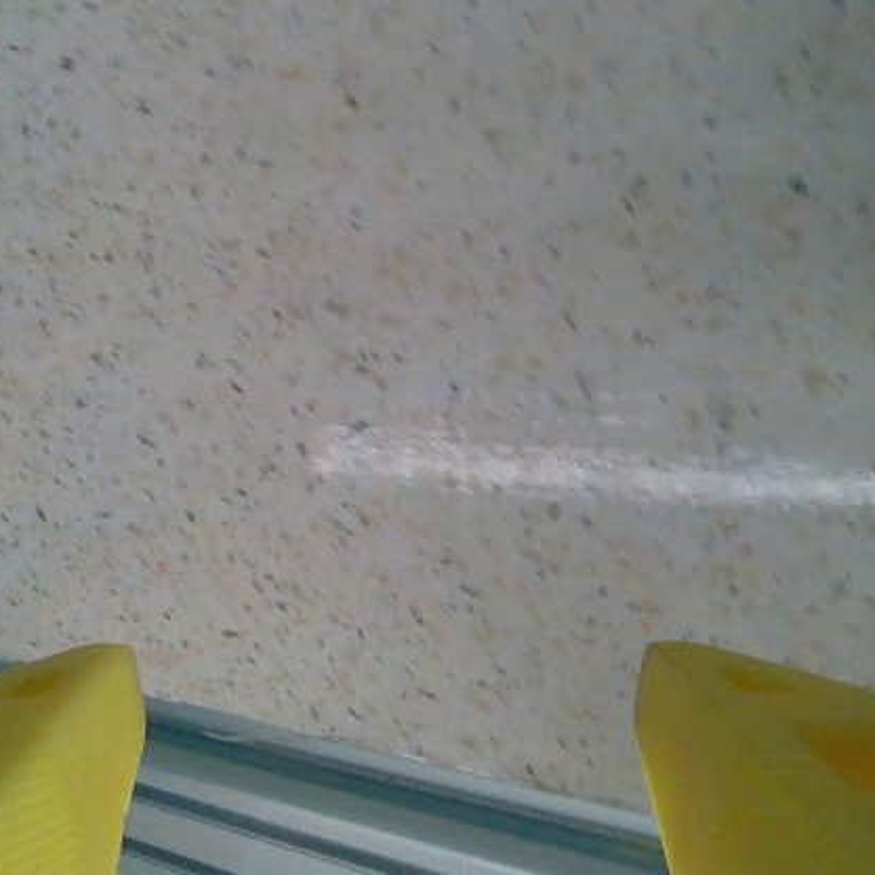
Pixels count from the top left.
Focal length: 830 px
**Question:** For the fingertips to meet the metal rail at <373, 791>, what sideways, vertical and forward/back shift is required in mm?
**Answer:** left 2 / down 138 / forward 90

